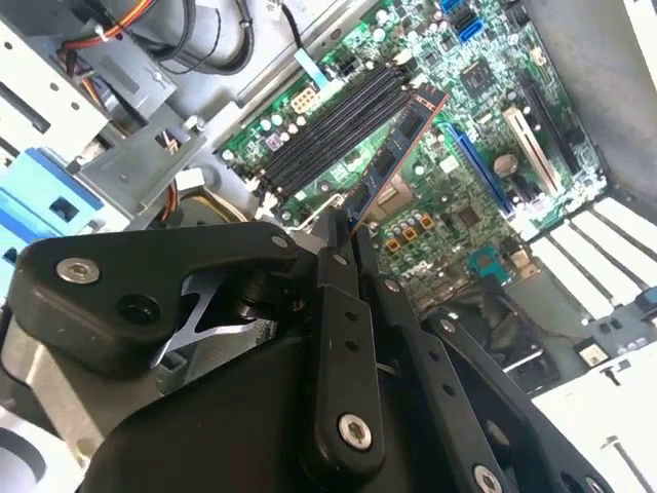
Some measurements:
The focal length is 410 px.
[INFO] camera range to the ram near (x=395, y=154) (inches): 5.7
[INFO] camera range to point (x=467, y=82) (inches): 12.2
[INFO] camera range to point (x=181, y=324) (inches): 3.6
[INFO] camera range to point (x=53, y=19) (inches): 9.3
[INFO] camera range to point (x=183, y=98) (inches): 12.8
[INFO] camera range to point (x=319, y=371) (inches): 2.8
